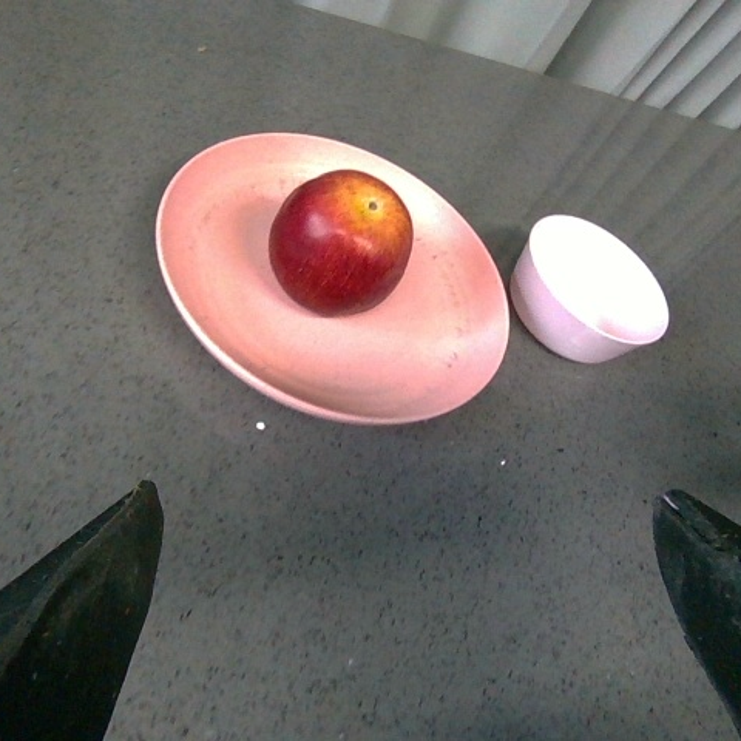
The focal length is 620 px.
[request] Would the apple at 340,230 remain out ahead of the end effector after it moves 100 mm forward? Reply YES or NO.
[reply] YES
[request] My fingers vs the apple at 340,230: how far apart, left to right?
[reply] Left: 12 mm
[request] For alignment with the plate at 402,362, what lateral step should the arm take?
[reply] Right: 24 mm
[request] To grab the bowl at 587,297, do I steer left or right?
[reply] Right
[request] Does the TCP fall short of the plate at 402,362 after 100 mm along its heading? Reply YES or NO.
[reply] YES
